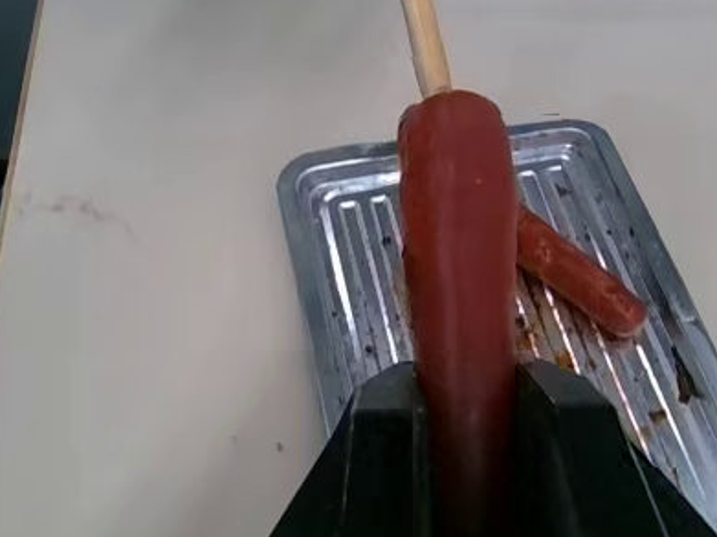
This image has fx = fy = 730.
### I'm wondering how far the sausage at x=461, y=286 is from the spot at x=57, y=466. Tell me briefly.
21.5 centimeters or so.

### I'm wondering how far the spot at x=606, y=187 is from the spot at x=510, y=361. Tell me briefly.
21.6 centimeters or so.

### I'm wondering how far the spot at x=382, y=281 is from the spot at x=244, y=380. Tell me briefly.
6.2 centimeters or so.

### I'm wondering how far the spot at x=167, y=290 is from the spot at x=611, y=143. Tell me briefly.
18.6 centimeters or so.

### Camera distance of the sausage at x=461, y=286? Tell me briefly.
Close to 9.0 centimeters.

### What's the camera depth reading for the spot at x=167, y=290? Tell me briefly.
About 28.8 centimeters from the camera.

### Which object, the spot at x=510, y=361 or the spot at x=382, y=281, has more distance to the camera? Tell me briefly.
It's the spot at x=382, y=281.

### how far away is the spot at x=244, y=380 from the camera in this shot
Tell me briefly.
That's 26.5 centimeters.

